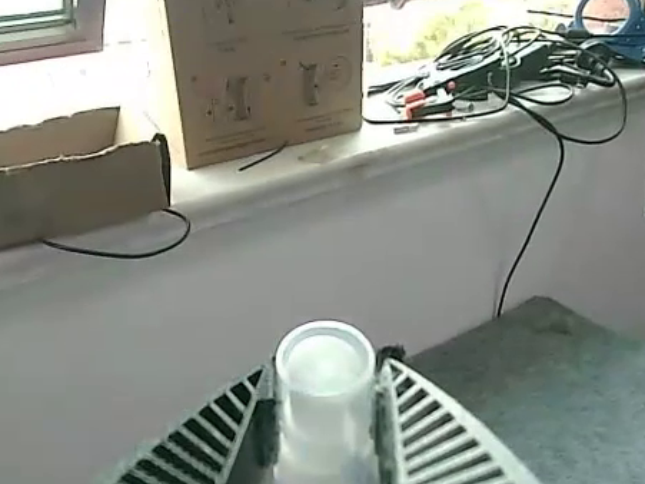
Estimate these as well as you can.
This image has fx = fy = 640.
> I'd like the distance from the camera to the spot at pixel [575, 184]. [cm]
Its depth is about 79.2 cm.
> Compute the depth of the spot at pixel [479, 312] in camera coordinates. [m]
0.774 m from the camera.
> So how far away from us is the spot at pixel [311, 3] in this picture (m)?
About 0.557 m.
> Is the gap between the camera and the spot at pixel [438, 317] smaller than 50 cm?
no
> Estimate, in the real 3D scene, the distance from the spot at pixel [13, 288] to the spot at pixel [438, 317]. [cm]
Around 45.3 cm, point to point.
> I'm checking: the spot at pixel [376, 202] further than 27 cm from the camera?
yes
